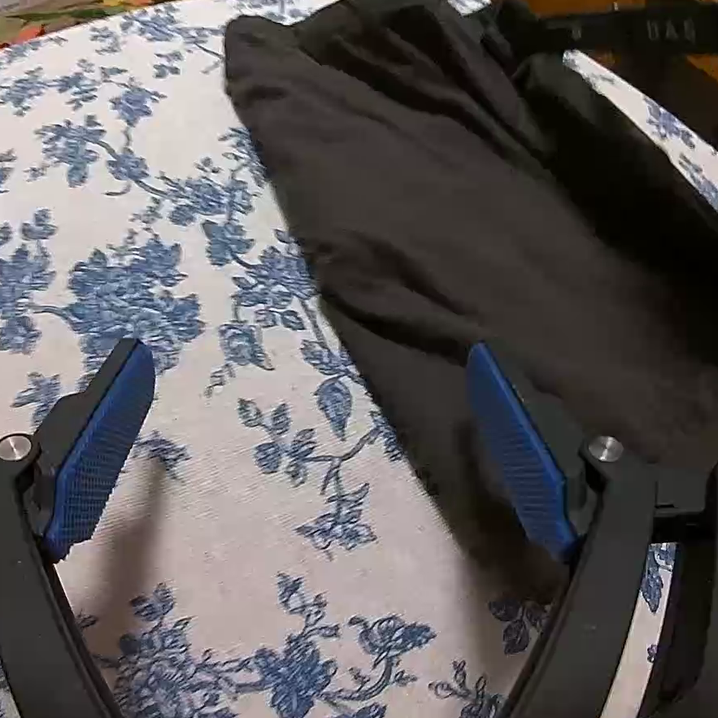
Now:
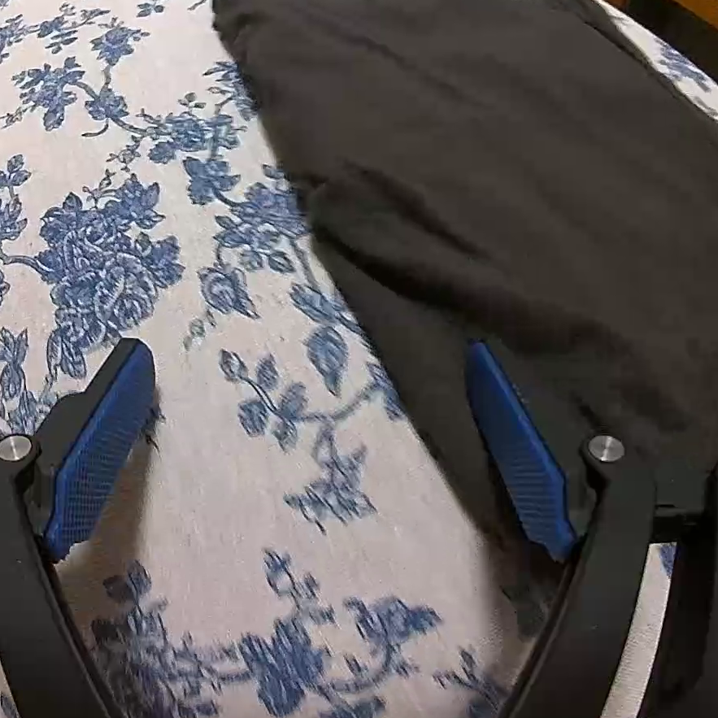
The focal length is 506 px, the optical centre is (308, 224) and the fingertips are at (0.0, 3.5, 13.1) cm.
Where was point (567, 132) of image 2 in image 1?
[552, 201]
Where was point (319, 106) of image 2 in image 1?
[327, 174]
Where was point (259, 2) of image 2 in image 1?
[271, 73]
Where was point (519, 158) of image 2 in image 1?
[507, 228]
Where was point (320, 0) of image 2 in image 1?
[328, 72]
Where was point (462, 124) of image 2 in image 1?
[457, 194]
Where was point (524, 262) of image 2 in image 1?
[509, 316]
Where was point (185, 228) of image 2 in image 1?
[205, 287]
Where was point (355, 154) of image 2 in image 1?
[361, 224]
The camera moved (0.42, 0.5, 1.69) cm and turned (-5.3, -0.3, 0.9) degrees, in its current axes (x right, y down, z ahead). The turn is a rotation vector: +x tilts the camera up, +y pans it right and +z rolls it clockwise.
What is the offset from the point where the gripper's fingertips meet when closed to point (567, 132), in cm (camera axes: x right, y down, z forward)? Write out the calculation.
Same point in image 1: (552, 201)
Lens distortion: too large to triangulate
Estimated depth ≈ 17.5 cm
Right of the camera ≈ 10.0 cm
Down from the camera ≈ -3.6 cm
Offset = (right, down, depth) − fingertips = (10.0, -3.6, 17.5) − (0.0, 3.5, 13.1) = (10.0, -7.1, 4.4) cm
Is that point where the fingertips would close? no
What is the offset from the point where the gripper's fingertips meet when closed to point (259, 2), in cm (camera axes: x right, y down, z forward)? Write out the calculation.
Same point in image 1: (271, 73)
Lens distortion: too large to triangulate
Estimated depth ≈ 22.1 cm
Right of the camera ≈ -2.3 cm
Down from the camera ≈ -10.4 cm
Offset = (right, down, depth) − fingertips = (-2.3, -10.4, 22.1) − (0.0, 3.5, 13.1) = (-2.3, -13.9, 9.0) cm
Is that point where the fingertips would close? no
